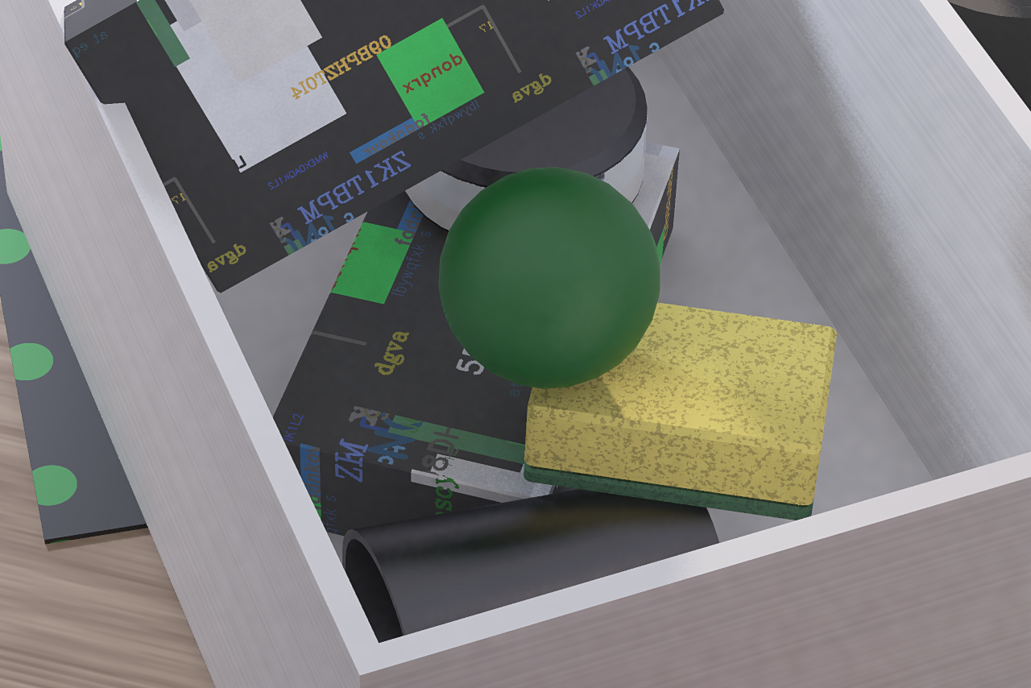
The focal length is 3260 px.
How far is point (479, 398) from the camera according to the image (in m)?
1.059

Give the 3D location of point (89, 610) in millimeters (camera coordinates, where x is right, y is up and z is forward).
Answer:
(-138, -86, 1052)

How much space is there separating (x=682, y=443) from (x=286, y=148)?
0.149 m

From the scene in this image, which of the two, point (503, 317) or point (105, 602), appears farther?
point (105, 602)

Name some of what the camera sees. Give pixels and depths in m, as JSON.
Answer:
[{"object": "ball", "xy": [549, 277], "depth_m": 0.948}]

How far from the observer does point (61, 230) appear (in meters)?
1.087

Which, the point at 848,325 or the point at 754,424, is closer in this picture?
the point at 754,424

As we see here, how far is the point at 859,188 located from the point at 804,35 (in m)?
0.056

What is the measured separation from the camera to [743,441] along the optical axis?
3.221 feet

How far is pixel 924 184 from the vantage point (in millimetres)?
1039

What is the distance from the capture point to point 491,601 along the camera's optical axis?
973 millimetres

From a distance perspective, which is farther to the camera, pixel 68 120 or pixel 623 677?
pixel 68 120

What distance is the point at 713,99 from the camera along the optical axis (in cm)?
119.8

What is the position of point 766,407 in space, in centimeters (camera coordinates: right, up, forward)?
(7.6, -1.9, 99.1)

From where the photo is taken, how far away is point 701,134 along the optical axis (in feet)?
3.969

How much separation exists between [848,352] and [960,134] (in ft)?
0.484

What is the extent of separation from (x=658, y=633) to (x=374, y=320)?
25.6 centimetres

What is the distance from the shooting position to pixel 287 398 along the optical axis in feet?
3.466
